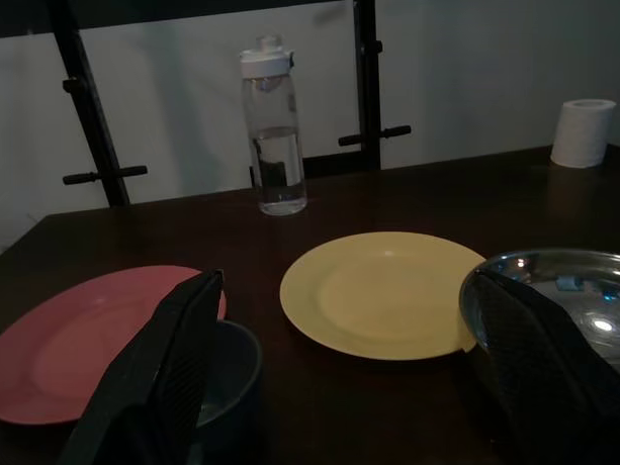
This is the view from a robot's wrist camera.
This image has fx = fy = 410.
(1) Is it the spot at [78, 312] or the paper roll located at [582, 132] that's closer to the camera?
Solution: the spot at [78, 312]
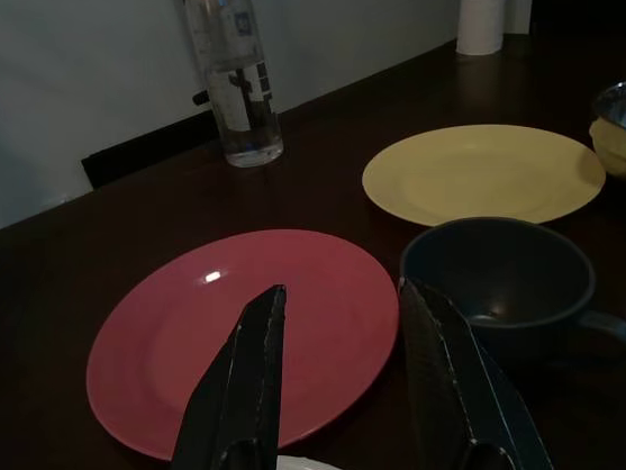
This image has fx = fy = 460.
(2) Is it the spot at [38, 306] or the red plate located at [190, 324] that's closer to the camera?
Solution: the red plate located at [190, 324]
